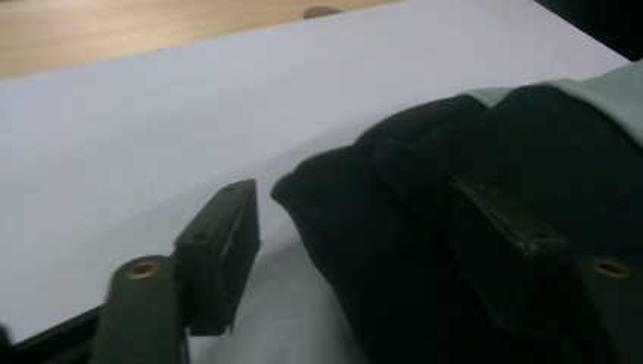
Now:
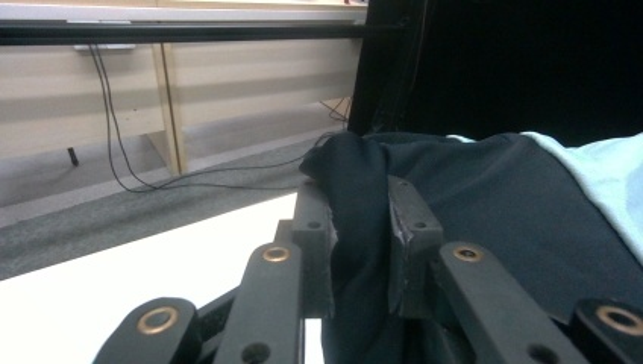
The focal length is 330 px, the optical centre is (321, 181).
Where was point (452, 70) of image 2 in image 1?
out of view
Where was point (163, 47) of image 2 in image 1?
out of view
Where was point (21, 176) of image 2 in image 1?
out of view
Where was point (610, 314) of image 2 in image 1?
on the gripper
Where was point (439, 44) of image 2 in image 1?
out of view
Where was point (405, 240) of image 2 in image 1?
on the gripper
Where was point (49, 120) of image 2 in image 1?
out of view
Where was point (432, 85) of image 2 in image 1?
out of view
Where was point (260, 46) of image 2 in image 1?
out of view
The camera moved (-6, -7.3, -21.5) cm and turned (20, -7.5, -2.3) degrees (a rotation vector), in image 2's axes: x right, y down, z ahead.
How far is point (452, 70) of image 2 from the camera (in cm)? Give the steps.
In image 1: out of view, so can't triangulate
Depth ≈ 138.4 cm
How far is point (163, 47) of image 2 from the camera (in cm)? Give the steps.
In image 1: out of view, so can't triangulate
Depth ≈ 116.9 cm
